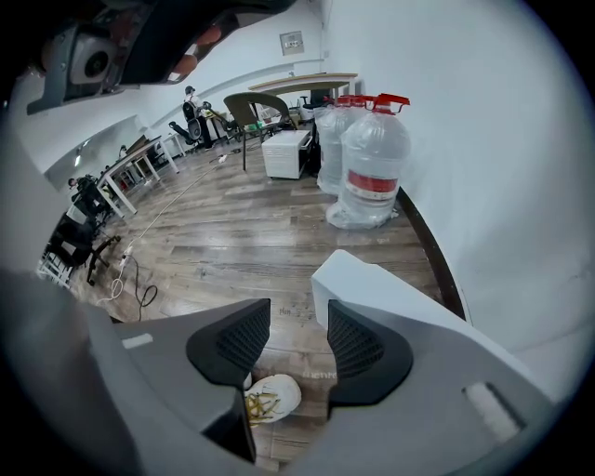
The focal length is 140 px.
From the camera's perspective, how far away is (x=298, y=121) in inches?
106.97

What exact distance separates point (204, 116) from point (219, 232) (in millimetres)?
3195

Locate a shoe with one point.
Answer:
[274,395]

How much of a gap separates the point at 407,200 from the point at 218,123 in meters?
4.059

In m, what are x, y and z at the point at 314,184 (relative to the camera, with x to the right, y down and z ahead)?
(0.102, -0.324, 0.893)

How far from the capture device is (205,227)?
0.765 meters

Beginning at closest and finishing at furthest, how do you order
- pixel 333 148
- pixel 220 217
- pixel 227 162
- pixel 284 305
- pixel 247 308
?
1. pixel 247 308
2. pixel 284 305
3. pixel 333 148
4. pixel 220 217
5. pixel 227 162

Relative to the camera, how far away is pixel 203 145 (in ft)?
9.312

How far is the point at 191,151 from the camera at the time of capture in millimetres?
2970

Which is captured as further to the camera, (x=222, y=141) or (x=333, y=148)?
(x=222, y=141)

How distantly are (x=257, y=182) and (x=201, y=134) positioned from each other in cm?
271.7

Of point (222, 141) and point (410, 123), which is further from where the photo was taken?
point (222, 141)

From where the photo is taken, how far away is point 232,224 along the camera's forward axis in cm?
74.3

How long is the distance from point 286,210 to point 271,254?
11.02 inches

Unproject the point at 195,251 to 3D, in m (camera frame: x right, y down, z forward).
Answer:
(-0.555, 0.096, 0.649)

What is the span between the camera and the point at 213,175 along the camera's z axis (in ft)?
4.387

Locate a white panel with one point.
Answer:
(372, 288)

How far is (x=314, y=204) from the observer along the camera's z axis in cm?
75.3

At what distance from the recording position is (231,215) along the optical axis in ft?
2.625
